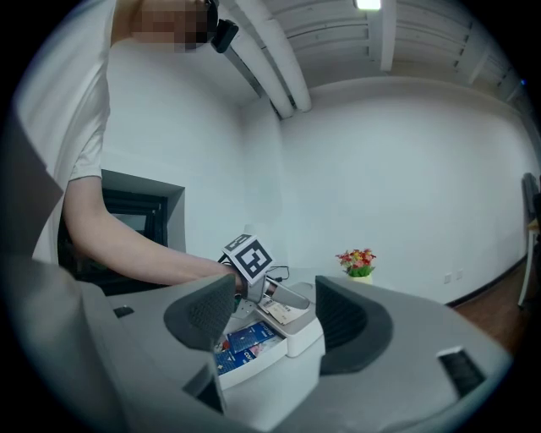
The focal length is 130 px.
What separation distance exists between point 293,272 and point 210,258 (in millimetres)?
575

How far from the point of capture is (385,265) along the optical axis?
32.65 inches

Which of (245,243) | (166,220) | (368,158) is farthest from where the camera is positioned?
(368,158)

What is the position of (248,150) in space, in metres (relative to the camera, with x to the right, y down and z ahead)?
(-0.256, -0.680, 1.253)

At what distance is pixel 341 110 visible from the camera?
1.027m

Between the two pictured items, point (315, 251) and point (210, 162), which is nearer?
point (210, 162)

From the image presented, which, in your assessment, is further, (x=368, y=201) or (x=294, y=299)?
(x=368, y=201)

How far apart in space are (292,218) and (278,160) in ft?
1.806

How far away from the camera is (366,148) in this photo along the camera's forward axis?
935 millimetres

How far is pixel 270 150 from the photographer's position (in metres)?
1.153

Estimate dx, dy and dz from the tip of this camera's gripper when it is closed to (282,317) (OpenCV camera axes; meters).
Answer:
(0.036, 0.232, 0.189)

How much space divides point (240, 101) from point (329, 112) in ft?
3.441

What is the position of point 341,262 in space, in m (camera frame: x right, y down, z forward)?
(0.336, 0.236, 0.559)

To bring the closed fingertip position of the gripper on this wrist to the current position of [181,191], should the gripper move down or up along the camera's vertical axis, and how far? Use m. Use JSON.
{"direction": "up", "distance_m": 0.193}

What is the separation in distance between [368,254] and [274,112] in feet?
5.206

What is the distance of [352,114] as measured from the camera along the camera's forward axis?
0.973 meters

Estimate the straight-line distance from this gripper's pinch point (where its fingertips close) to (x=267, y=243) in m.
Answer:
0.669

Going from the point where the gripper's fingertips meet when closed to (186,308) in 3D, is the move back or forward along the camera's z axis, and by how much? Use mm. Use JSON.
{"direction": "back", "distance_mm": 55}

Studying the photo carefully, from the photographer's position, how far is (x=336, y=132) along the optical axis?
3.469 ft

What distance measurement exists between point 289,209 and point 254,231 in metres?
0.492

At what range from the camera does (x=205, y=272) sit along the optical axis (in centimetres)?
18.3

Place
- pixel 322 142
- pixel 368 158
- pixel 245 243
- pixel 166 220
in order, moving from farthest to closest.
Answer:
pixel 322 142 → pixel 368 158 → pixel 166 220 → pixel 245 243

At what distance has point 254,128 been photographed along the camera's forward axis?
1.243 metres

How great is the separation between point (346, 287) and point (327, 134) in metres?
1.418

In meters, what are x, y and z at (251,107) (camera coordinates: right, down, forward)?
(-0.252, -1.286, 1.265)

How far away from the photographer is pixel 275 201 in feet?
3.549

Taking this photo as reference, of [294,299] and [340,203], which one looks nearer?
[294,299]
